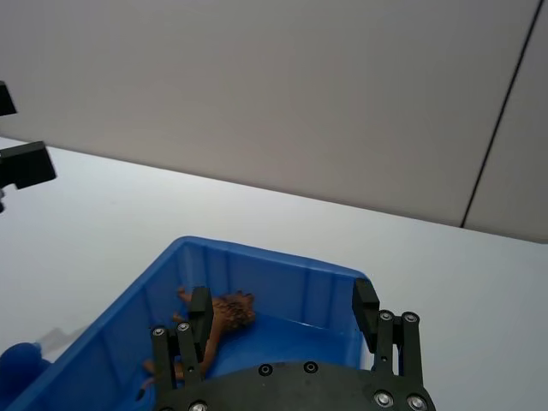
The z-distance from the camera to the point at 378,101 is 0.450 m.
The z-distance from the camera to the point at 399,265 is 0.405 m.
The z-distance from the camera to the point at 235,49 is 0.489 m.
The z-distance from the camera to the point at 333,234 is 0.458 m.
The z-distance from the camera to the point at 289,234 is 0.457 m.
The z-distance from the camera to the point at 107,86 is 0.604 m.
